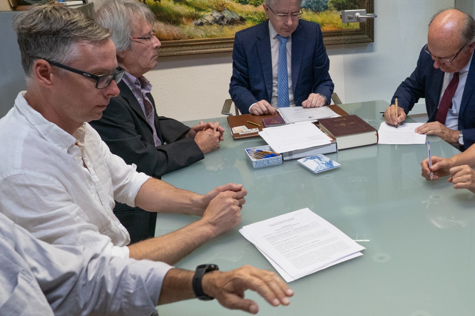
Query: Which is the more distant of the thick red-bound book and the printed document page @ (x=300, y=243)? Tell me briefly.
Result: Looks like the thick red-bound book.
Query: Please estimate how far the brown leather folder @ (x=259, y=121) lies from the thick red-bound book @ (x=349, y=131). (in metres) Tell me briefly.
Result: Around 0.39 meters.
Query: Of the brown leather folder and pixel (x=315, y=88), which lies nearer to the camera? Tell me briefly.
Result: The brown leather folder is closest.
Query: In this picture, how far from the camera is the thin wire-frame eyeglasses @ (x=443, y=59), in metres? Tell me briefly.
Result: It's roughly 2.05 meters from the lens.
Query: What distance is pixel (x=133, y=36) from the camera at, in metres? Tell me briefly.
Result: Somewhere near 1.91 meters.
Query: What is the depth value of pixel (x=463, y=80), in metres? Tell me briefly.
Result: Depth: 2.13 meters.
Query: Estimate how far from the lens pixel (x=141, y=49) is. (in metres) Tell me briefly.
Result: It's roughly 1.92 meters from the lens.
